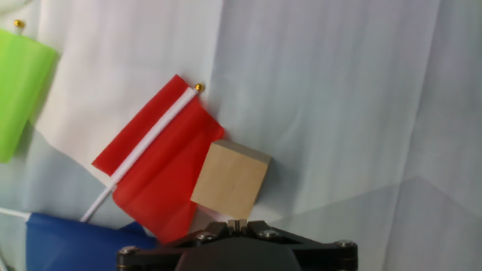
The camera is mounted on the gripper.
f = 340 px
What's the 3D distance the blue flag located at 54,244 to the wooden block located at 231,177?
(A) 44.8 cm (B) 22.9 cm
(B) 22.9 cm
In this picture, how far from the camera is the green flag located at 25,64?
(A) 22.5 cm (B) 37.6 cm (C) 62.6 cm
(B) 37.6 cm
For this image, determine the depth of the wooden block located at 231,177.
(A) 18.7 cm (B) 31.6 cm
(B) 31.6 cm
